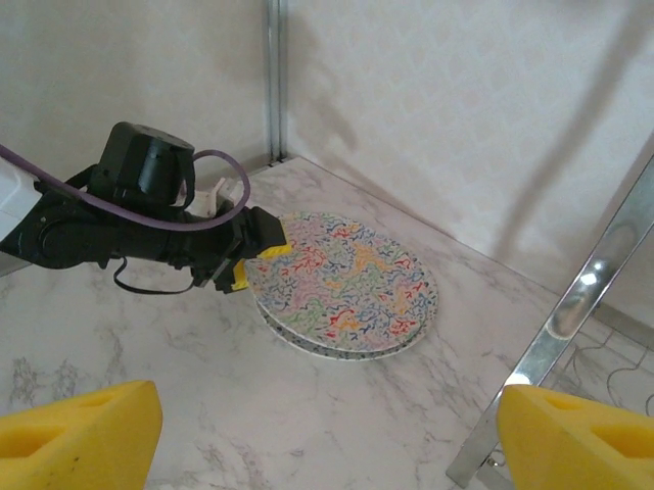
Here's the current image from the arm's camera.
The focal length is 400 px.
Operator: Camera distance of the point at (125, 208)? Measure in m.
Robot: Approximately 0.333m
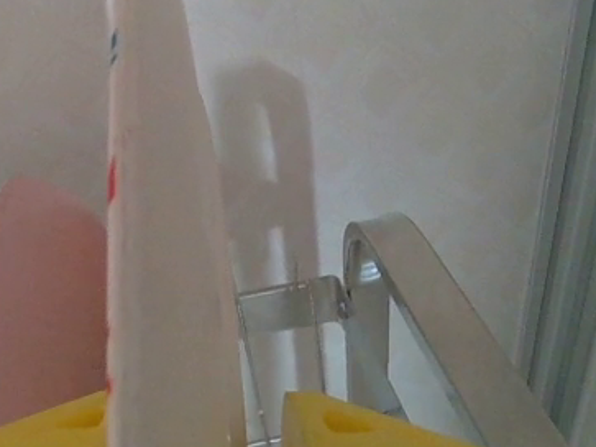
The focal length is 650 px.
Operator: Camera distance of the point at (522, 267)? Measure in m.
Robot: Approximately 0.474m
